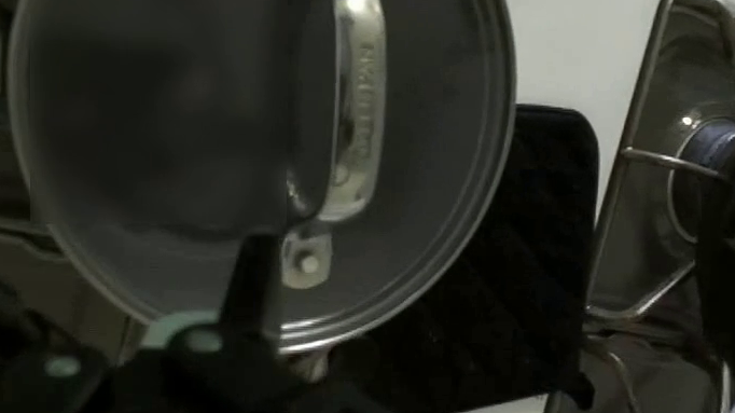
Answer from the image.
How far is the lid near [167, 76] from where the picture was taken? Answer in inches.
9.1 inches from the camera.
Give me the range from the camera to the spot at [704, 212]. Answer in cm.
Roughly 48.4 centimetres from the viewpoint.
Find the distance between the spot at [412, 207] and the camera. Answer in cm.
Around 28.5 centimetres.
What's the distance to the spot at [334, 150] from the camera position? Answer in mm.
The spot at [334, 150] sits about 222 millimetres away.
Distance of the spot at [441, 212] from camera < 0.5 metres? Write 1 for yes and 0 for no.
1
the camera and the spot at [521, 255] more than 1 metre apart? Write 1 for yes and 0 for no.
0
